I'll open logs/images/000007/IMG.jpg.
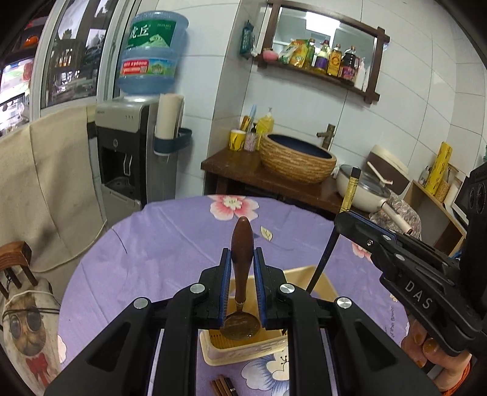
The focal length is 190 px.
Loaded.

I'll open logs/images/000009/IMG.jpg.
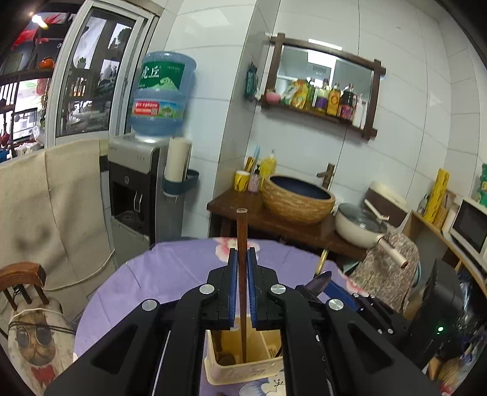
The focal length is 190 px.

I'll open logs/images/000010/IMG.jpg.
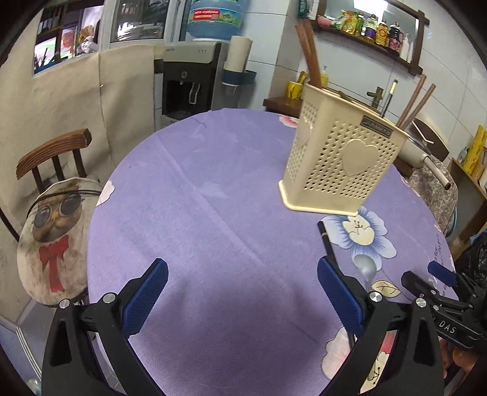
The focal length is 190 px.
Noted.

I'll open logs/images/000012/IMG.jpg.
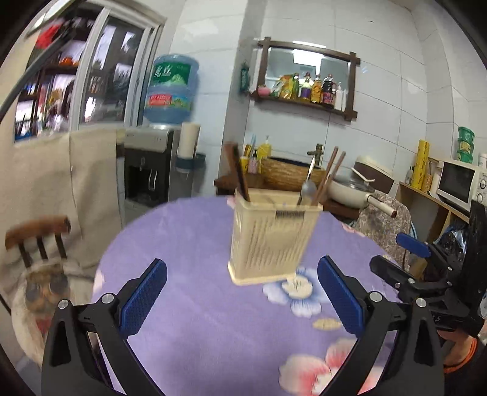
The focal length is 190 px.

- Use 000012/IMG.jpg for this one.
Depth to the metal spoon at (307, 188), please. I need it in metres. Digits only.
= 0.338
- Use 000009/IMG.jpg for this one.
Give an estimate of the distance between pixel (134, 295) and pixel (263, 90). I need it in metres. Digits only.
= 1.216
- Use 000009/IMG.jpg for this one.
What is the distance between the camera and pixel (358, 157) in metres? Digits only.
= 0.990
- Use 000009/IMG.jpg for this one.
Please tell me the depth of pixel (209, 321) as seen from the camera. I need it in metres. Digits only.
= 0.065
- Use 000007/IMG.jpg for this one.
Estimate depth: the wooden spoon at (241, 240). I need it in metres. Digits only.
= 0.117
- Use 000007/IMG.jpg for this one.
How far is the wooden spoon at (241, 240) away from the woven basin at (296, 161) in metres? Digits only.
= 0.662
